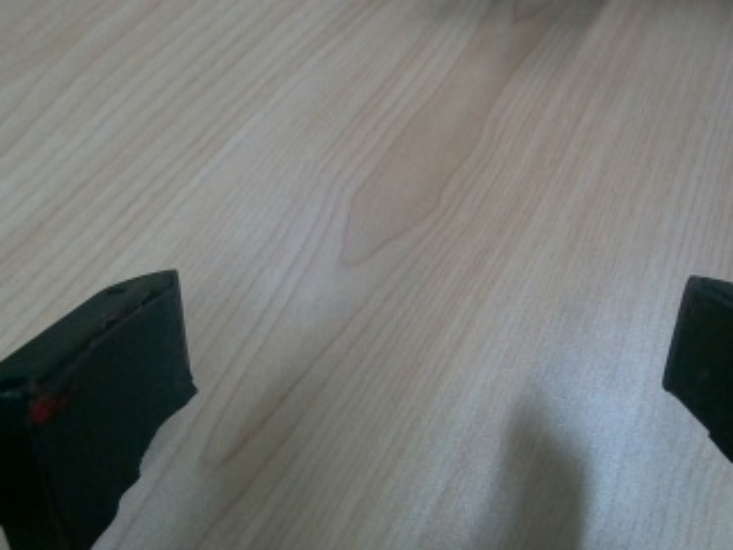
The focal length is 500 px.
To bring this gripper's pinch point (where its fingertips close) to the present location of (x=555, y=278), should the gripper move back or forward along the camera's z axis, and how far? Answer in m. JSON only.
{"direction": "forward", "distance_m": 0.021}

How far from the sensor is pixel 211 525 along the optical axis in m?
0.103

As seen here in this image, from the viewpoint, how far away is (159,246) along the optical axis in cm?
13.7

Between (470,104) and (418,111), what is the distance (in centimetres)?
1.9

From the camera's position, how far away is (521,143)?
0.520ft

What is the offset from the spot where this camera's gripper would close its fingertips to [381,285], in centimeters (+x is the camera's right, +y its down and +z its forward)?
(-0.9, -0.5, 1.9)

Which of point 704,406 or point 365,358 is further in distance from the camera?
point 365,358

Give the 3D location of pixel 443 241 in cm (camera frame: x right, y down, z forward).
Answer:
(2.2, -0.9, 13.9)

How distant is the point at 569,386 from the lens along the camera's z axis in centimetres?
11.9

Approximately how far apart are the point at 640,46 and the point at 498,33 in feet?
0.179

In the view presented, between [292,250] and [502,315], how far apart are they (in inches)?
2.31

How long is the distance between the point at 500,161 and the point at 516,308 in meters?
0.051

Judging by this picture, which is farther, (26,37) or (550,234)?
(26,37)

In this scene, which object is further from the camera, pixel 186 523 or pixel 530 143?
pixel 530 143

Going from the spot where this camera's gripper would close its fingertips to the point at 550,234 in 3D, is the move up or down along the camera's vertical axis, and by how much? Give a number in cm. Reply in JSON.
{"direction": "up", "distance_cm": 1.9}

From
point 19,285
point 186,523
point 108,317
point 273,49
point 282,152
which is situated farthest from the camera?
point 273,49

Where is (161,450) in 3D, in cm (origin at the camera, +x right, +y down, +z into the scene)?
(-4.5, 3.9, 11.0)

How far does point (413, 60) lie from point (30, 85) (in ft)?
0.424

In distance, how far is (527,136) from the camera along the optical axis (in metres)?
0.160

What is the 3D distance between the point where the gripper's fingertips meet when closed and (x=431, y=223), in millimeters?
37

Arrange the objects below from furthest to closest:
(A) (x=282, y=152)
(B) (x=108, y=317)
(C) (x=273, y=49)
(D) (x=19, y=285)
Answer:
(C) (x=273, y=49) → (A) (x=282, y=152) → (D) (x=19, y=285) → (B) (x=108, y=317)

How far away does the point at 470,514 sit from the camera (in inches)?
4.12

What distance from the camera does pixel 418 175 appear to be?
151 millimetres

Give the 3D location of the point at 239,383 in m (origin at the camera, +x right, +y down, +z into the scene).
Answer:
(-0.030, 0.026, 0.118)

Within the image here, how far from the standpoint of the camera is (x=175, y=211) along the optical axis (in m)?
0.142

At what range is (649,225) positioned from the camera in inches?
5.63

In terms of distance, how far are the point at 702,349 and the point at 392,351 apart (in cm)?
6.5
